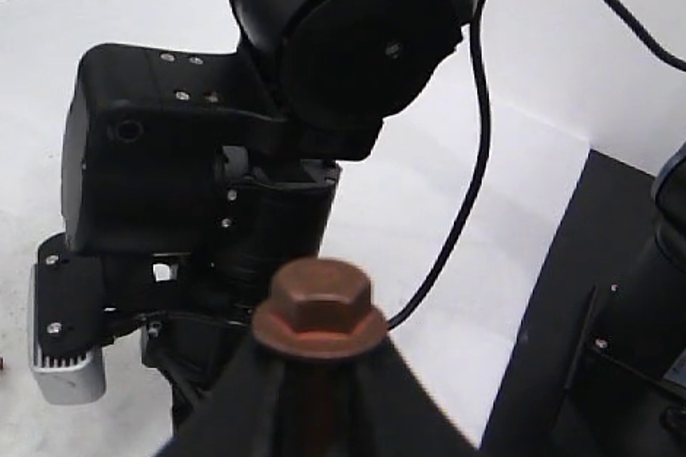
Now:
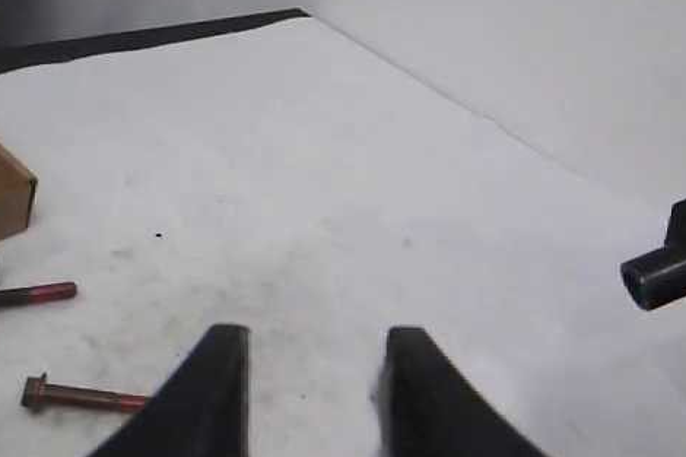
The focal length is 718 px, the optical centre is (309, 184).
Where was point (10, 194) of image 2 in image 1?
out of view
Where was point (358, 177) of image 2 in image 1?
hidden
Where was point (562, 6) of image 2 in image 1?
out of view
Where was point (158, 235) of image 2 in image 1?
out of view
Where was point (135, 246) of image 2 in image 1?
out of view
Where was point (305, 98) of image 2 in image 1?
[141, 37]
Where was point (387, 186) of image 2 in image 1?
hidden
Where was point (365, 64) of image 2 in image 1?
out of view
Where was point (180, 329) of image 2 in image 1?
[13, 288]
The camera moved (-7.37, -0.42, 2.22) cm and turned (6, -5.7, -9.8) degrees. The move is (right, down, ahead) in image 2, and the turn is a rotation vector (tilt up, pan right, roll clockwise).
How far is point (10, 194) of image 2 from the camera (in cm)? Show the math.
Match in image 1: out of view, so can't triangulate
Depth ≈ 44.1 cm
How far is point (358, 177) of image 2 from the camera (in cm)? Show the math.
Match in image 1: hidden, so can't triangulate
Depth ≈ 65.5 cm
